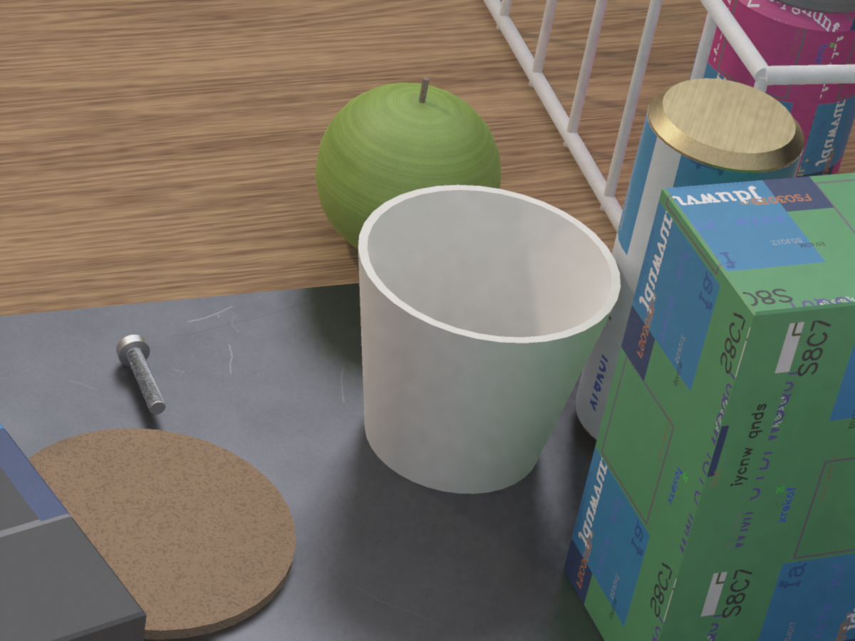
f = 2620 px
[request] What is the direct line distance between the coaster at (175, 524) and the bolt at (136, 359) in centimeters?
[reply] 8.2 centimetres
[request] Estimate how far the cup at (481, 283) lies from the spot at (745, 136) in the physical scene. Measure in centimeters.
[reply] 12.0 centimetres
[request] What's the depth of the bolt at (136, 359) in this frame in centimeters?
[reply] 91.8 centimetres
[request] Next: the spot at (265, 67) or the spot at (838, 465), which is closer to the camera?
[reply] The spot at (838, 465)
